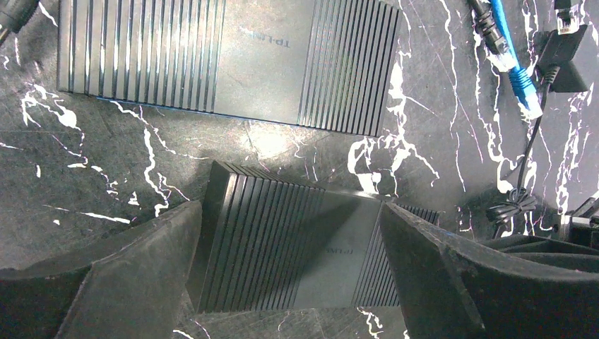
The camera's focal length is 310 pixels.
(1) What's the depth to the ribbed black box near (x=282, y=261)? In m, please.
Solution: ~0.150 metres
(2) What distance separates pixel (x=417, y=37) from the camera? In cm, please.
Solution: ~19.6 centimetres
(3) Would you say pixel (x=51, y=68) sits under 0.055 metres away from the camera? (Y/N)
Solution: N
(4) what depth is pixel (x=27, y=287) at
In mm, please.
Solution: ~54 millimetres
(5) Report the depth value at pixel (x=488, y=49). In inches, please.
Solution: ~9.1 inches
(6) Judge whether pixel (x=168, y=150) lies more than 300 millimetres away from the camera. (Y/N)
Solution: N
